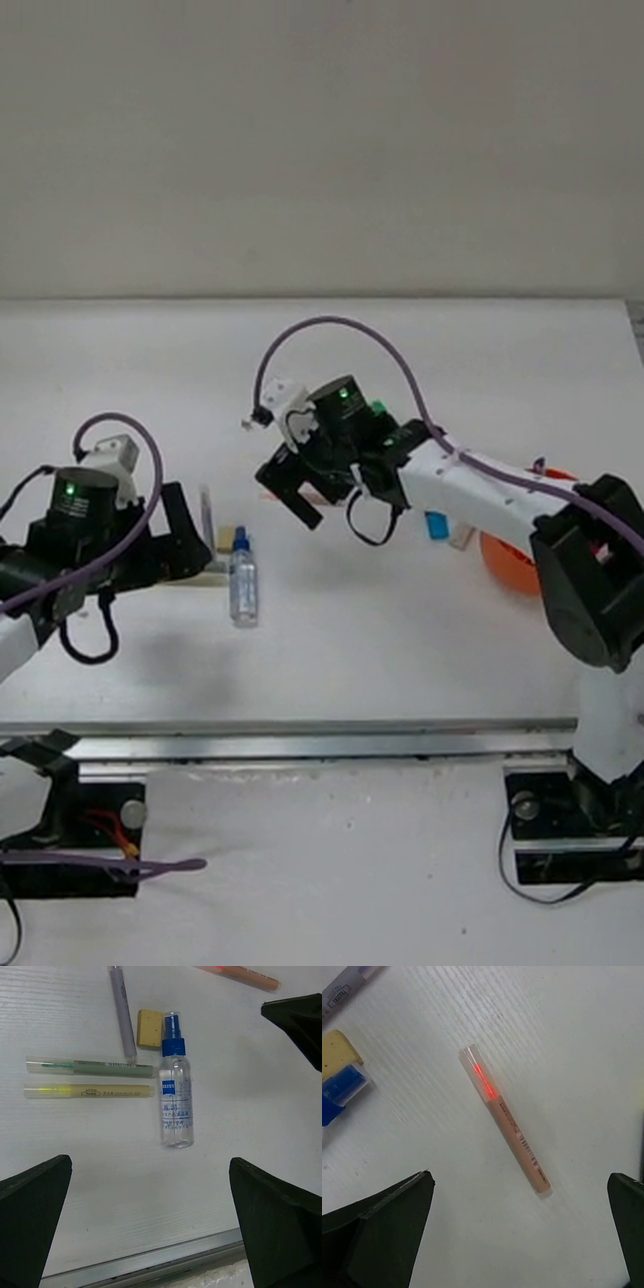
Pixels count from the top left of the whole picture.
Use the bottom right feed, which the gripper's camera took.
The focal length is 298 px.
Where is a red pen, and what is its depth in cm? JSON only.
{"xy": [506, 1119], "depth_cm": 20.6}
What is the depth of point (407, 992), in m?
0.19
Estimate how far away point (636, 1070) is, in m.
0.22
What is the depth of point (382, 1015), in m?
0.19
